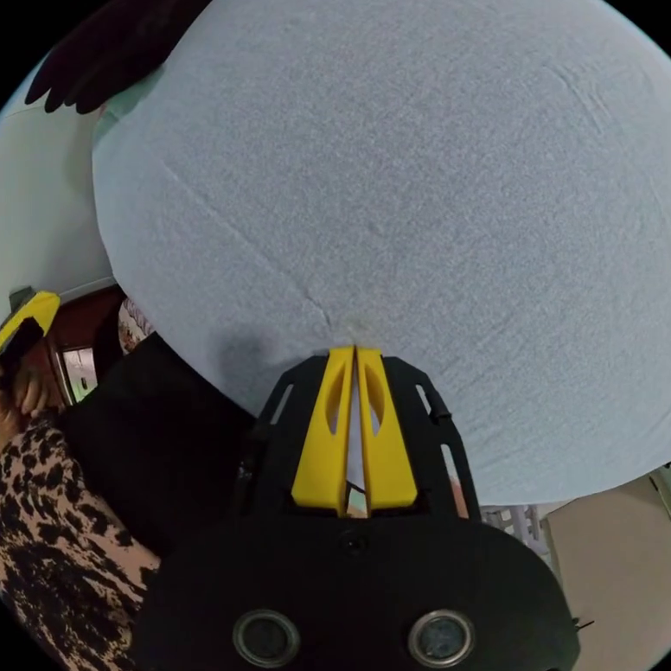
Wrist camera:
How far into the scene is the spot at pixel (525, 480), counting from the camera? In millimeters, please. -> 145 mm
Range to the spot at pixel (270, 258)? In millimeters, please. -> 142 mm
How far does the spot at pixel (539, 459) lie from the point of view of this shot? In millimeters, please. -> 134 mm
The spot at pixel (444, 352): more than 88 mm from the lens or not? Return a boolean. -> true
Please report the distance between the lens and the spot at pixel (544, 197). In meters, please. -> 0.084 m
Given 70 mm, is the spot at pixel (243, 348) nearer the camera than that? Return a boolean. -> false
